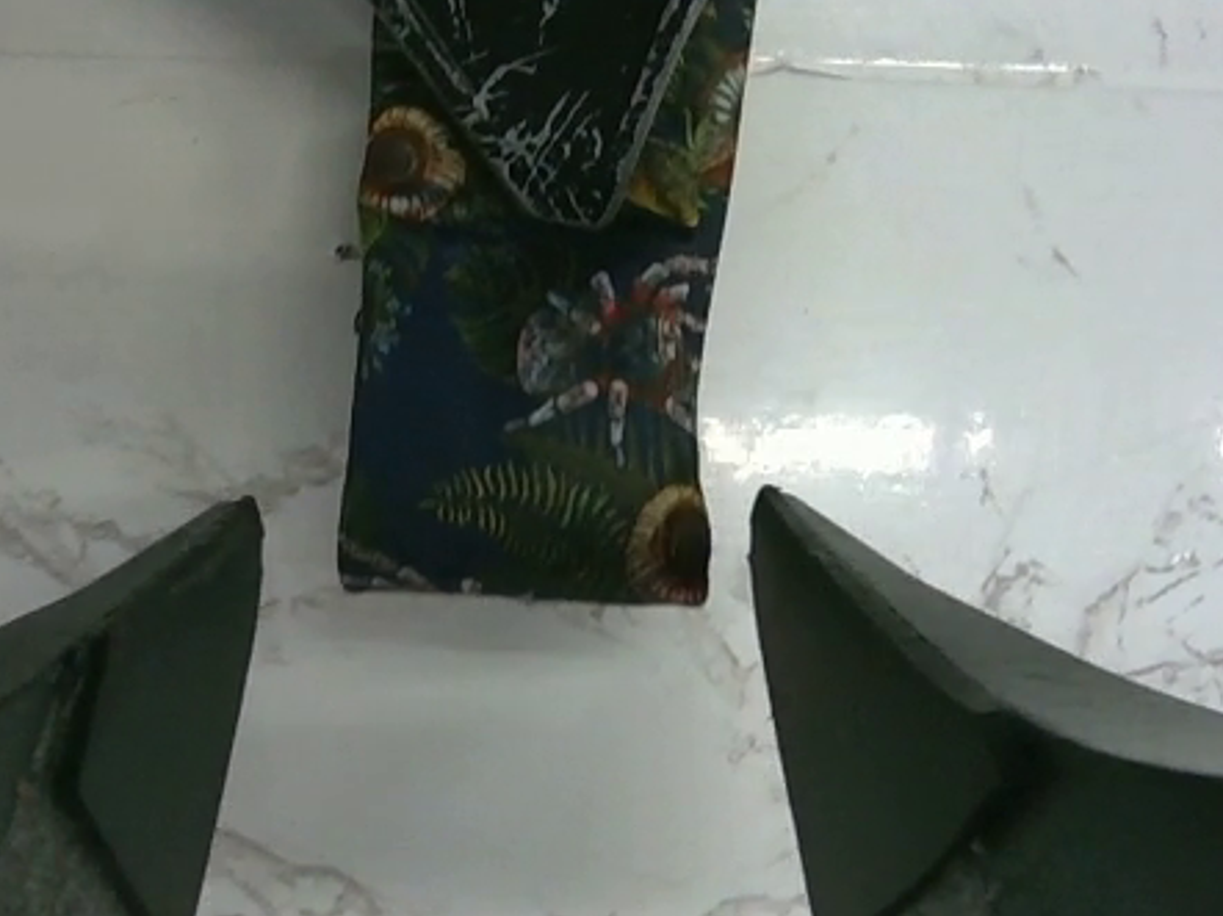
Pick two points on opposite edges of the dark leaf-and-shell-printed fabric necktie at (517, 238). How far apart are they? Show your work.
Physical size ≈ 4.6 cm
Edges: (361, 225), (717, 255)
Apparent size = √((717 − 361)² + (255 − 225)²) = 357 px
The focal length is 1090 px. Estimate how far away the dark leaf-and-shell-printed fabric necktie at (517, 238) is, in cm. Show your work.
Depth = focal length × physical size ÷ apparent size = 1090 × 4.6 ÷ 357 = 14.0 cm
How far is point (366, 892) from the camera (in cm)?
18.5
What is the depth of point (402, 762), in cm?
18.0
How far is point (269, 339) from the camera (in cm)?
16.4
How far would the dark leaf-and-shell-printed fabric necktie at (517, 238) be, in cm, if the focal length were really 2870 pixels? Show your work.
Depth = focal length × physical size ÷ apparent size = 2870 × 4.6 ÷ 357 = 37.0 cm
